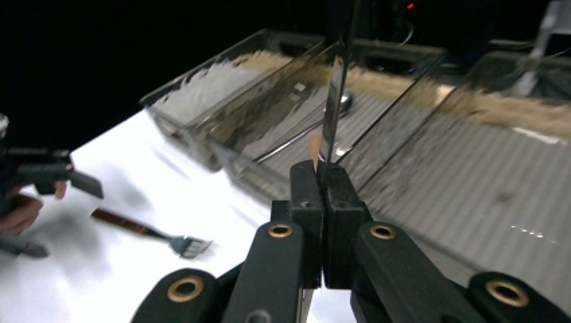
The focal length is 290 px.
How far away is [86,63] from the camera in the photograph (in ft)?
2.97

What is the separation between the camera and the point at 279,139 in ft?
1.36

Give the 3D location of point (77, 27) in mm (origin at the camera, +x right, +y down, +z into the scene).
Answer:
(-616, -398, 861)

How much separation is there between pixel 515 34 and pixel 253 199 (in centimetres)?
207.0

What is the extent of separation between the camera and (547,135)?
12.32 inches

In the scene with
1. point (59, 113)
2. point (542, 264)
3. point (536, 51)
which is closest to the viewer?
point (542, 264)

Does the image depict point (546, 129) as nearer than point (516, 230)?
No

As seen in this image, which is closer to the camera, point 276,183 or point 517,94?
point 276,183

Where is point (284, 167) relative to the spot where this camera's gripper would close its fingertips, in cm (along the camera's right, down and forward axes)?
(-0.9, 0.1, 25.8)

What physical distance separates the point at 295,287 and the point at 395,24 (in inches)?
71.54

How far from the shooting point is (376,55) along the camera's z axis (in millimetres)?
413

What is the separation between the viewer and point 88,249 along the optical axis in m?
0.35

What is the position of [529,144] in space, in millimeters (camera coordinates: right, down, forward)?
(261, -18, 309)

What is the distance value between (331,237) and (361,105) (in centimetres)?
38.0

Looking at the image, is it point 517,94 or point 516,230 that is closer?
point 516,230

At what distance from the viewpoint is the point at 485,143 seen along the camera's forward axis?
324 millimetres

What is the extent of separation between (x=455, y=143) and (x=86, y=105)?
104.6 centimetres

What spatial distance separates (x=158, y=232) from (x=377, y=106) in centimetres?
33.2

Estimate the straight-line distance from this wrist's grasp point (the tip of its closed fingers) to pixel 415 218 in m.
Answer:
0.21

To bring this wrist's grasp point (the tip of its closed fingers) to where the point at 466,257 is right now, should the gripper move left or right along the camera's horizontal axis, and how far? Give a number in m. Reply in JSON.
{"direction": "right", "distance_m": 0.142}

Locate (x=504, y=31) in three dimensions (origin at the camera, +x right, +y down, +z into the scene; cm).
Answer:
(128.9, -76.6, 170.9)

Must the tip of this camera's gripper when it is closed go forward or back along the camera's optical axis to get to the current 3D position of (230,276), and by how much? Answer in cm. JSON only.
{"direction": "back", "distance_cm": 4.8}

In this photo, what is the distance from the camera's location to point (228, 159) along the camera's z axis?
12.51 inches

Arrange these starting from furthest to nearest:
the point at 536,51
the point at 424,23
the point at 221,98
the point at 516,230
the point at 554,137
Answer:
1. the point at 424,23
2. the point at 536,51
3. the point at 221,98
4. the point at 554,137
5. the point at 516,230

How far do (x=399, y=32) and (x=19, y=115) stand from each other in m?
1.68

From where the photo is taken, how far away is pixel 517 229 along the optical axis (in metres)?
0.25

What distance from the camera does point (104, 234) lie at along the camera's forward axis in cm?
35.9
